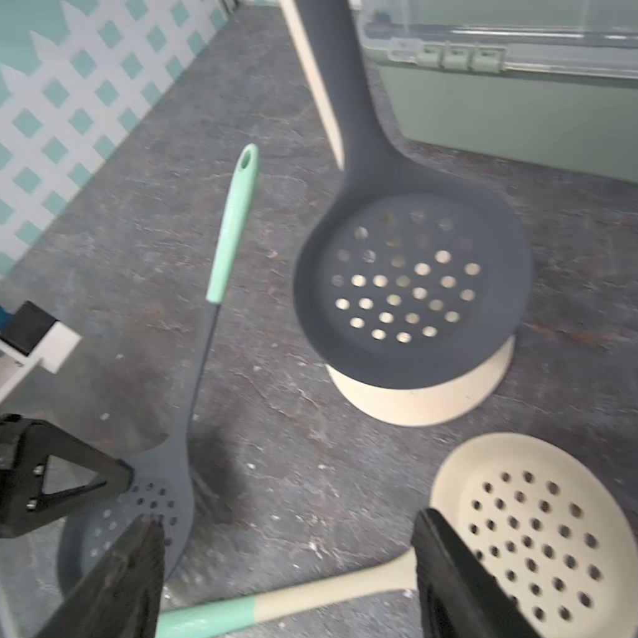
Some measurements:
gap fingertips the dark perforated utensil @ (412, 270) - 13 centimetres
